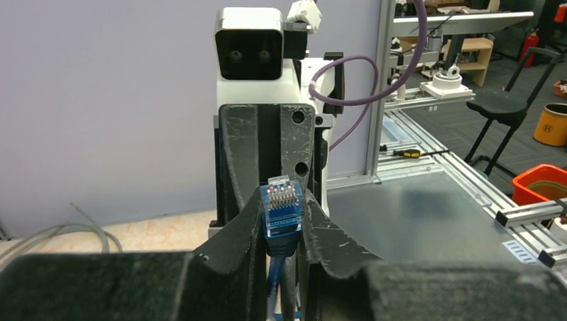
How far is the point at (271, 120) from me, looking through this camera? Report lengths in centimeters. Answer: 20.6 cm
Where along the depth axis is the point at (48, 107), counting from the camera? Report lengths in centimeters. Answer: 72.4 cm
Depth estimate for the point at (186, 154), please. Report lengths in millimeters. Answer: 839 mm
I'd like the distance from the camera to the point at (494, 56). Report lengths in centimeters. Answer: 450.0 cm
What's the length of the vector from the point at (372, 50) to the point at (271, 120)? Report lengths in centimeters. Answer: 65.4 cm
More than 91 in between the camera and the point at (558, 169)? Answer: no
